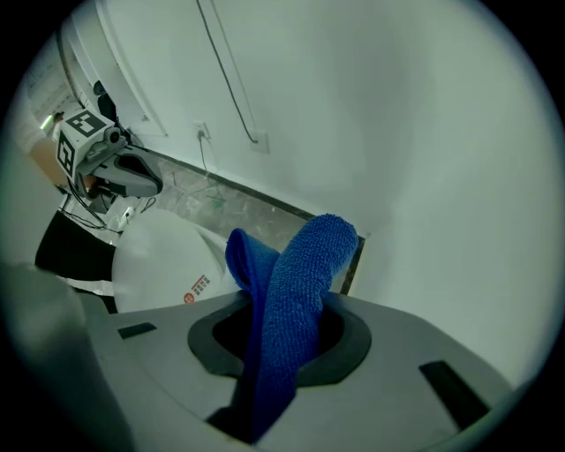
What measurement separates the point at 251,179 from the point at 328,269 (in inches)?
28.40

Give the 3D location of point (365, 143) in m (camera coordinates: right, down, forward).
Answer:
(0.221, -0.217, 0.293)

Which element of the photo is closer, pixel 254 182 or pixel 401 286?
pixel 401 286

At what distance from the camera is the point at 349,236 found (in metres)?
0.087

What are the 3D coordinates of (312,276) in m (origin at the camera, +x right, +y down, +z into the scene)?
(0.016, 0.028, 0.067)

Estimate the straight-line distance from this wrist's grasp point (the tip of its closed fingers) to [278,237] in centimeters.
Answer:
61.9

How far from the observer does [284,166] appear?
0.514 metres

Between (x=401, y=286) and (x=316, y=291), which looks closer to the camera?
(x=316, y=291)

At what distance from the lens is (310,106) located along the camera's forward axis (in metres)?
0.279

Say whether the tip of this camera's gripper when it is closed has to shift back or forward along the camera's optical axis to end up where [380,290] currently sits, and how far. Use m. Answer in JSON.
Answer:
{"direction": "forward", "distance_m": 0.230}

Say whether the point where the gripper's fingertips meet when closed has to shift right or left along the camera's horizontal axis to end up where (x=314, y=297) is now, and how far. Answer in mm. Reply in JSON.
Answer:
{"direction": "right", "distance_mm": 24}

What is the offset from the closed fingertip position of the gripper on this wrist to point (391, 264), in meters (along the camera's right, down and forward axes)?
(0.349, 0.074, 0.236)

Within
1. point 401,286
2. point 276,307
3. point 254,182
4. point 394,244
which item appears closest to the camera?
point 276,307

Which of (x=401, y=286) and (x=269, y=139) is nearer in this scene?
(x=401, y=286)

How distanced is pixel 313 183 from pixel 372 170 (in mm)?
223

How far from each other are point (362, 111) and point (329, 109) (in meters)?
0.081

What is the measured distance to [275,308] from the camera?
6.1cm

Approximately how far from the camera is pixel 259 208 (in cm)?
80.0

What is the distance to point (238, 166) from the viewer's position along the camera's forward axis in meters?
0.655

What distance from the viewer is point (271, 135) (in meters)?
0.412

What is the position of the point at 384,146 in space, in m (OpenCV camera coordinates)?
(0.266, -0.202, 0.270)

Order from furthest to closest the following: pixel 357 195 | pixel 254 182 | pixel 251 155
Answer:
pixel 254 182, pixel 251 155, pixel 357 195

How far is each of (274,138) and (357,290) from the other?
2.131 feet

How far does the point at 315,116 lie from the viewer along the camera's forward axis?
29.6 cm

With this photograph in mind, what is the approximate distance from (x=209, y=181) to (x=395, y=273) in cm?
116.1

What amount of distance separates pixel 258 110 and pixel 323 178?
325 millimetres

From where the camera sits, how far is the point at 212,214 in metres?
0.798
